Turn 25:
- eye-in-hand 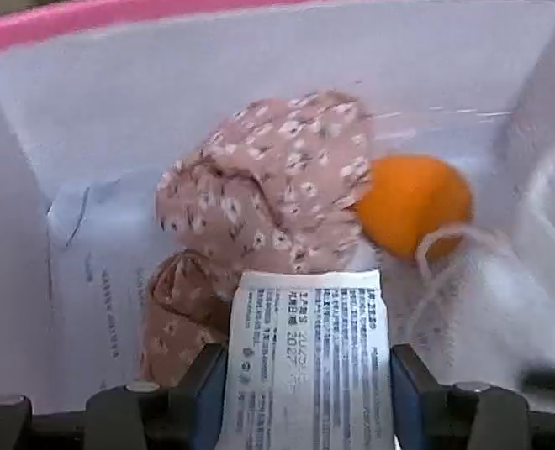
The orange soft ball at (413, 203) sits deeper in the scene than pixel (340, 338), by 0.076 m.
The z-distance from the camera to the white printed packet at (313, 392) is 0.145 m.
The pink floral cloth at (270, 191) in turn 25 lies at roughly 0.174 m from the camera.
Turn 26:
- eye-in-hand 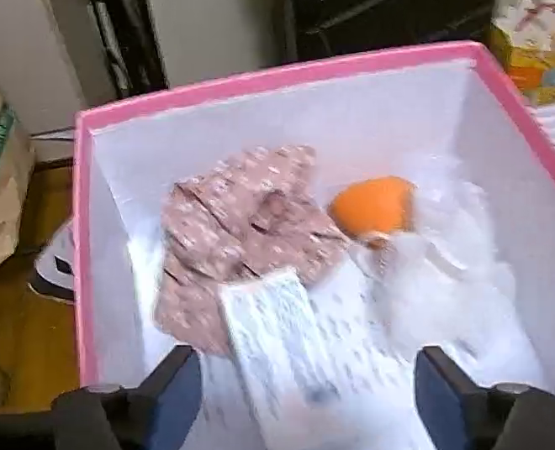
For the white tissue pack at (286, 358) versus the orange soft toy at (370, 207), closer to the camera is the white tissue pack.
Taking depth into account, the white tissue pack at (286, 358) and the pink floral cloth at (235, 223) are 0.069 m apart.
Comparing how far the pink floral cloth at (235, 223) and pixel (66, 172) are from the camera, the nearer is the pink floral cloth at (235, 223).
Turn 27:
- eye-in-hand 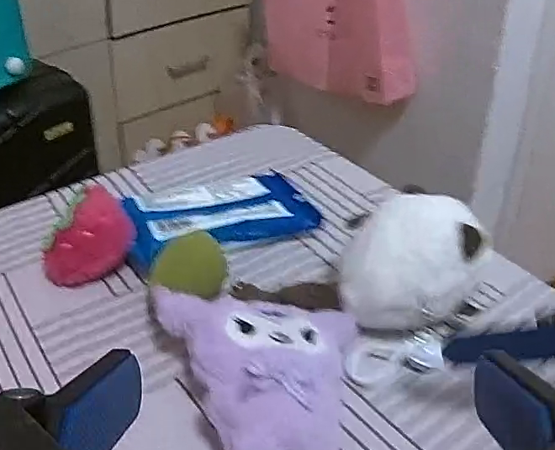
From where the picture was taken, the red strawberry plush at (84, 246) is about 0.362 m away.
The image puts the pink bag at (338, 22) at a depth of 1.034 m.
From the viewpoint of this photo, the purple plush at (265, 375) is 0.271 m away.
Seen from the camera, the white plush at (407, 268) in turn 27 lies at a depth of 0.314 m.
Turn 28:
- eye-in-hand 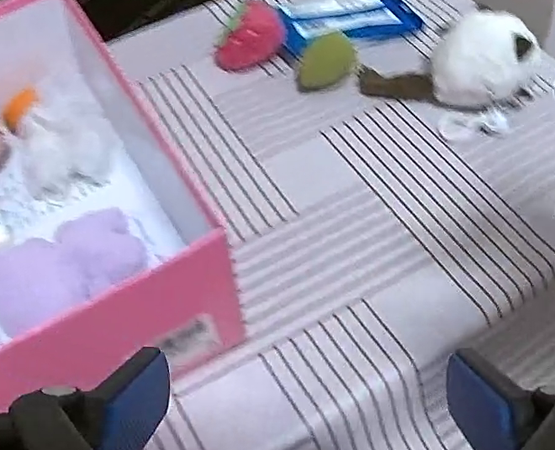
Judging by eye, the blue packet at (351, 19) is 0.529 m from the camera.
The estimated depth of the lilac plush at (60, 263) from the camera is 0.362 m.
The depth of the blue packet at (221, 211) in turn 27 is 0.414 m.
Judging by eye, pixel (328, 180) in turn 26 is 0.351 m from the camera.
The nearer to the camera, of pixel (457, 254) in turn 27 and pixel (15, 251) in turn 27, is pixel (457, 254) in turn 27.
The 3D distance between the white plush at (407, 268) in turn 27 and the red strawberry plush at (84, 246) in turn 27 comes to 0.187 m.
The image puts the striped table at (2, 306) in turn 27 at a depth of 0.355 m.
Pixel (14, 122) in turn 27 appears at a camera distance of 0.876 m.
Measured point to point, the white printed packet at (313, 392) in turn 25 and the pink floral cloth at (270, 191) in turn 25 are 0.057 m apart.
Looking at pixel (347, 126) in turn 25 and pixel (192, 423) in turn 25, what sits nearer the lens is pixel (192, 423) in turn 25.
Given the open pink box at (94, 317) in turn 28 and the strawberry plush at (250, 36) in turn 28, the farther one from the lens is the strawberry plush.
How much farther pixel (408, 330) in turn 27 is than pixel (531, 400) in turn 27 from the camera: 0.233 m.
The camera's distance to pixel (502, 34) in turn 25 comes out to 0.206 m.
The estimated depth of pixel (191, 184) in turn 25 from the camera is 0.173 m.
